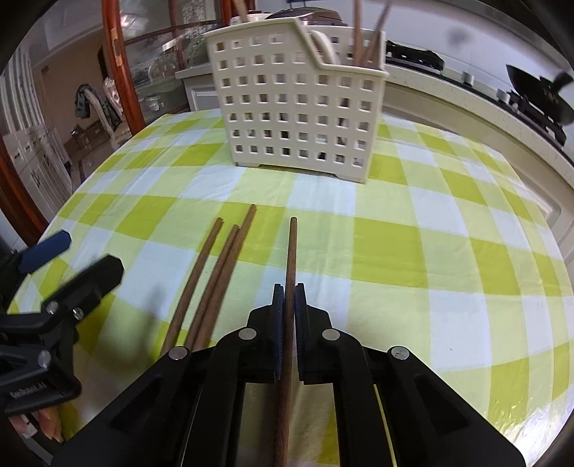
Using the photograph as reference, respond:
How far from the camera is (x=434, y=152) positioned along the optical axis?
0.807ft

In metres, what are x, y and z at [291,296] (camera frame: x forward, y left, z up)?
(0.126, -0.002, -0.034)

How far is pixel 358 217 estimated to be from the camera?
172mm

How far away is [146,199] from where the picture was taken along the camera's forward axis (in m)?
0.21

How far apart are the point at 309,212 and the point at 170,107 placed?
146.0cm

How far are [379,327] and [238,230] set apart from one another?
120mm

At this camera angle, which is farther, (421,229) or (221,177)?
(221,177)

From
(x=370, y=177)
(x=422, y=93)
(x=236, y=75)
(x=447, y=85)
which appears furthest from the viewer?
(x=422, y=93)

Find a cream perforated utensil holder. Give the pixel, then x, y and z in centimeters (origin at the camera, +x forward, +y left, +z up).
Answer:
(298,97), at (15.3, -0.8, 11.3)

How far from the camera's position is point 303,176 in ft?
0.69

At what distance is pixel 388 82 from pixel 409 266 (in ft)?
1.42

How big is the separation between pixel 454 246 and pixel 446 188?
8.7 centimetres

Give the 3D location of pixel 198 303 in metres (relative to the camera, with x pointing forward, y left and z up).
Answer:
(0.131, 0.058, -0.042)

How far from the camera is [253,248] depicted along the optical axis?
0.16 meters

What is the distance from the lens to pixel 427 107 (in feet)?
1.12

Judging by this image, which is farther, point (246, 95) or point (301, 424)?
point (246, 95)

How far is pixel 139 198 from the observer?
21.2 centimetres

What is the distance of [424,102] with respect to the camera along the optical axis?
33.7 centimetres
